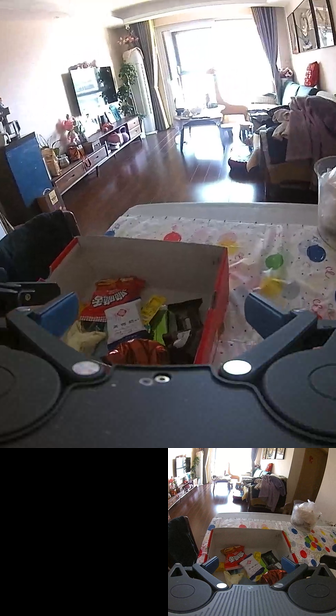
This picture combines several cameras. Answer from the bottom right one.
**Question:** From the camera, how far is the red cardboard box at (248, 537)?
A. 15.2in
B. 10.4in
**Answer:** A

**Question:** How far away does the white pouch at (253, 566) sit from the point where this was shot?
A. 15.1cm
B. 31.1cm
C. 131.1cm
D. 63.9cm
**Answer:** B

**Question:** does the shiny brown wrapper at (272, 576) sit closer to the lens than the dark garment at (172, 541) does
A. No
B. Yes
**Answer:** B

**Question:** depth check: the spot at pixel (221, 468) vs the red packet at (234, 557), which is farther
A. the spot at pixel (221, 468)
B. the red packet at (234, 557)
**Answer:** A

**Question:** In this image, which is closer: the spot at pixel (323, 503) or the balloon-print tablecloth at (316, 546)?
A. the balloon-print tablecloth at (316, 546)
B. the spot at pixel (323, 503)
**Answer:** A

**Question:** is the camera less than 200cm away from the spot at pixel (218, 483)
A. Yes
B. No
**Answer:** B

